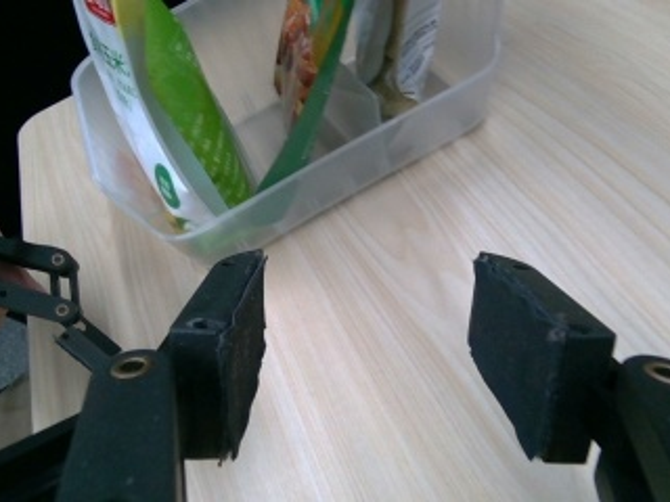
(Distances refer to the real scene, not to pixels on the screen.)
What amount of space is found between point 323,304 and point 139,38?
16.5cm

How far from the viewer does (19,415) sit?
1.179ft

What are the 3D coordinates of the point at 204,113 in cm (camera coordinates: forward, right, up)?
(24.2, -7.0, 7.4)

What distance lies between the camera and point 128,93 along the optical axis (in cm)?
23.0

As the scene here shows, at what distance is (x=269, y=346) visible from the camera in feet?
0.833

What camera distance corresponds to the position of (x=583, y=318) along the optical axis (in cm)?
7.3

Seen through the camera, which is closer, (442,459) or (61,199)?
(442,459)

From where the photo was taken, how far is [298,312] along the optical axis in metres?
0.261

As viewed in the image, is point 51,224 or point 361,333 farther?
point 51,224

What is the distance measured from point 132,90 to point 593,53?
0.297m

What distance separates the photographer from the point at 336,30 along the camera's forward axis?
201 millimetres

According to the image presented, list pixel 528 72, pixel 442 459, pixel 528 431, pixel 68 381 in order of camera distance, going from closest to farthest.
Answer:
pixel 528 431 → pixel 442 459 → pixel 68 381 → pixel 528 72

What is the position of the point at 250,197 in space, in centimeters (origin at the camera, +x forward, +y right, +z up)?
(26.5, -5.0, 3.1)

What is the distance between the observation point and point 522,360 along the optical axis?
0.083 m

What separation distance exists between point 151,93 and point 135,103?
0.012m

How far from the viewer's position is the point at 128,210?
0.765 ft

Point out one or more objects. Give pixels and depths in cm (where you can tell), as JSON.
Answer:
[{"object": "clear plastic tray", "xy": [384, 130]}, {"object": "container", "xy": [300, 197], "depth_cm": 26.3}]

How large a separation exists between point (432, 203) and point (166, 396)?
23.7 centimetres
